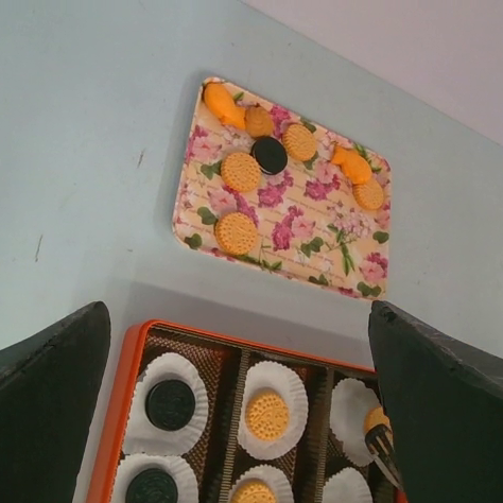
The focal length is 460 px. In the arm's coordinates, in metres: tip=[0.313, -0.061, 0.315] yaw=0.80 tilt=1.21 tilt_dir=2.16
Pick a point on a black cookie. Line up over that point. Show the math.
Black cookie: at (170, 395)
Where the gripper would land: (80, 357)
Gap right in the image ≈ 0.082 m
Gap up in the image ≈ -0.034 m
Image right, in the arm's axes = (cos(yaw), sin(yaw)) = (cos(0.80), sin(0.80)) = (0.697, 0.717)
Image up, in the arm's axes = (-sin(yaw), cos(yaw)) = (-0.717, 0.697)
Move = gap right × image right + gap up × image up = 0.082 × (0.697, 0.717) + (-0.034) × (-0.717, 0.697) = (0.082, 0.035) m
Target = tip + move = (0.313, -0.061) + (0.082, 0.035) = (0.395, -0.026) m
Distance to move = √(0.082² + 0.035²) = 0.089 m
Lined up already (within 0.02 m)? 0.089 ≥ 0.02, so no
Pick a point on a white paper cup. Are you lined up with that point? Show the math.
White paper cup: at (152, 440)
Where the gripper would land: (80, 357)
Gap right in the image ≈ 0.067 m
Gap up in the image ≈ -0.073 m
Image right, in the arm's axes = (cos(yaw), sin(yaw)) = (cos(0.80), sin(0.80)) = (0.697, 0.717)
Image up, in the arm's axes = (-sin(yaw), cos(yaw)) = (-0.717, 0.697)
Move = gap right × image right + gap up × image up = 0.067 × (0.697, 0.717) + (-0.073) × (-0.717, 0.697) = (0.099, -0.003) m
Target = tip + move = (0.313, -0.061) + (0.099, -0.003) = (0.412, -0.064) m
Distance to move = √(0.099² + (-0.003)²) = 0.099 m
Lined up (within 0.02 m)? 0.099 ≥ 0.02, so no
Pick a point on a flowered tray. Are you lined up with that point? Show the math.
Flowered tray: at (324, 236)
Where the gripper would land: (80, 357)
Gap right in the image ≈ 0.278 m
Gap up in the image ≈ 0.154 m
Image right, in the arm's axes = (cos(yaw), sin(yaw)) = (cos(0.80), sin(0.80)) = (0.697, 0.717)
Image up, in the arm's axes = (-sin(yaw), cos(yaw)) = (-0.717, 0.697)
Move = gap right × image right + gap up × image up = 0.278 × (0.697, 0.717) + 0.154 × (-0.717, 0.697) = (0.083, 0.307) m
Target = tip + move = (0.313, -0.061) + (0.083, 0.307) = (0.396, 0.246) m
Distance to move = √(0.083² + 0.307²) = 0.318 m
Lined up (within 0.02 m)? 0.318 ≥ 0.02, so no
